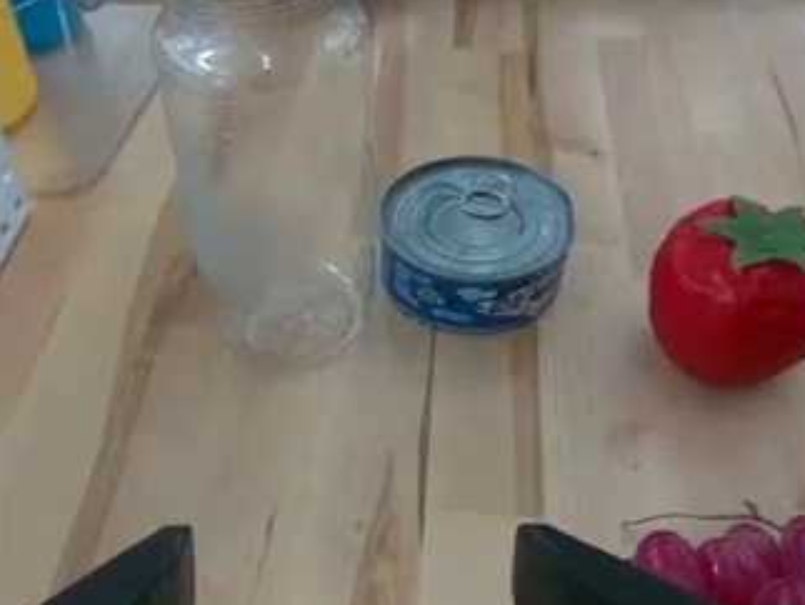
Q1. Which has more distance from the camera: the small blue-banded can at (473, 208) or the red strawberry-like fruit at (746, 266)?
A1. Farther: the small blue-banded can

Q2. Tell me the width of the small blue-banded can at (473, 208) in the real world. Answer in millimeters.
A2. Around 77 millimeters, I'd say.

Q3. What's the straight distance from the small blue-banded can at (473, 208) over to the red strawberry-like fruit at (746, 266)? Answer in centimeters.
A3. 11.3 centimeters

